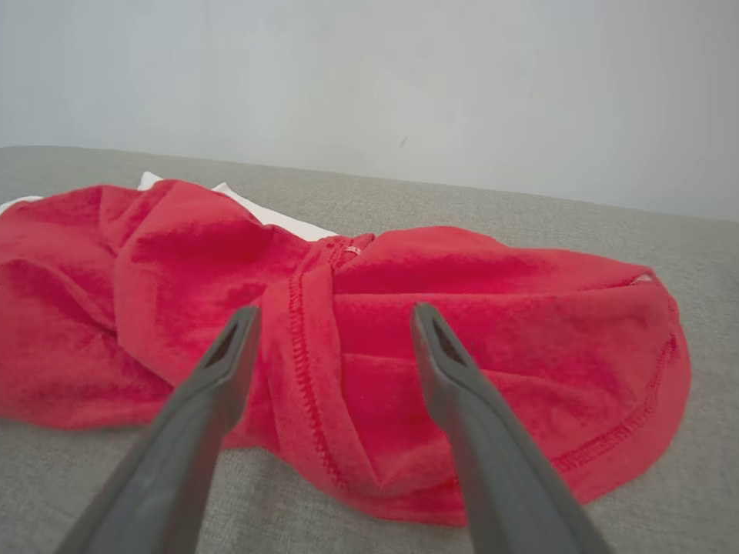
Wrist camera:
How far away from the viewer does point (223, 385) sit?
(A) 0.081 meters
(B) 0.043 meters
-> A
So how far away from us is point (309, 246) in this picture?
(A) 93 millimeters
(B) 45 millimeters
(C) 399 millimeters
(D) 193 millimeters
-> D
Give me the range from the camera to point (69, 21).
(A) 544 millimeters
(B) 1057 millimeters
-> A
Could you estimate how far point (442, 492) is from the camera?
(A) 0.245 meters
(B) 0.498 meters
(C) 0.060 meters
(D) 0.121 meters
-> D
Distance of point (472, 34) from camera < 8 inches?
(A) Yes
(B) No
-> B
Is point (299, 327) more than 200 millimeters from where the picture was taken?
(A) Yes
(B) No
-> B
